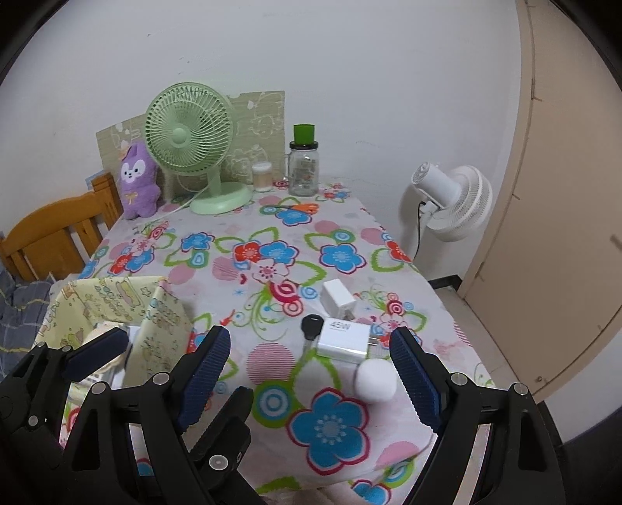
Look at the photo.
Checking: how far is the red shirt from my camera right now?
Not visible
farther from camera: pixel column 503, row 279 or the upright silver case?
Not in frame
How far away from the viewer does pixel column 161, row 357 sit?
About 19.3cm
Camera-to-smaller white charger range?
About 29.1cm
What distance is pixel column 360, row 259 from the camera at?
About 40.7cm
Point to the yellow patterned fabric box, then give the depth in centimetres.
column 163, row 315, 21.4cm
